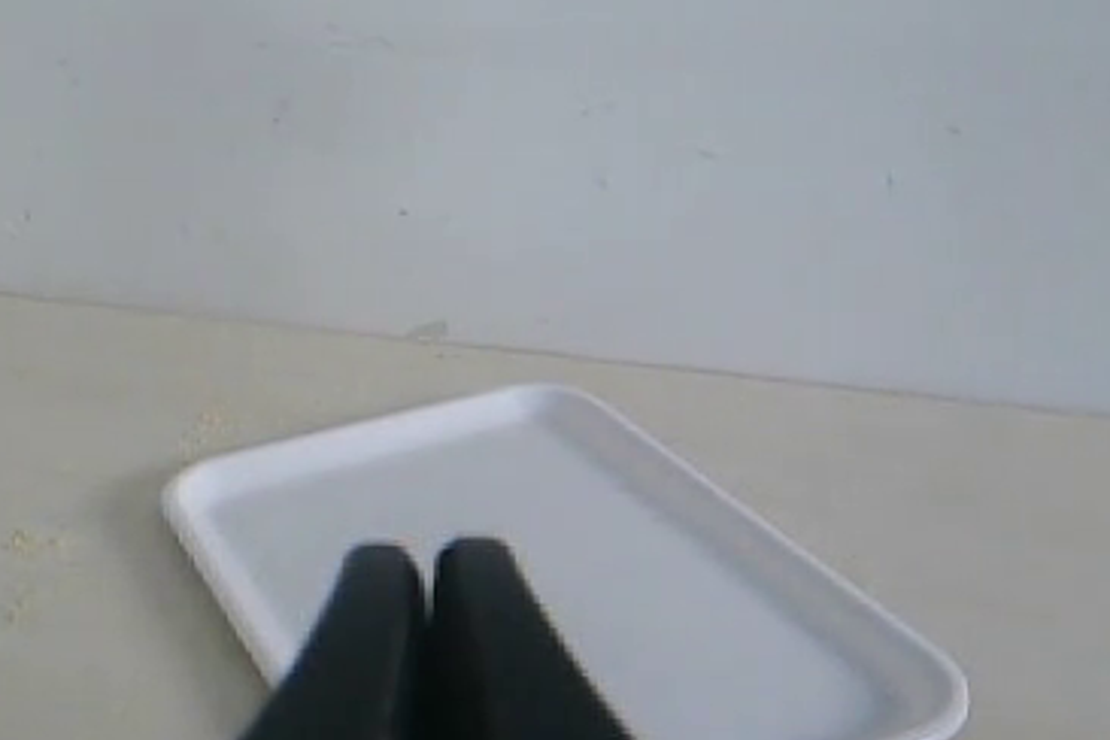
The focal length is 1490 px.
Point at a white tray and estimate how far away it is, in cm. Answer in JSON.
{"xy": [756, 674], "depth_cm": 48.6}
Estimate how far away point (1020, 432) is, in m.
0.64
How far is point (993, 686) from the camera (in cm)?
48.1
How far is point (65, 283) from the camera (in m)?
0.78
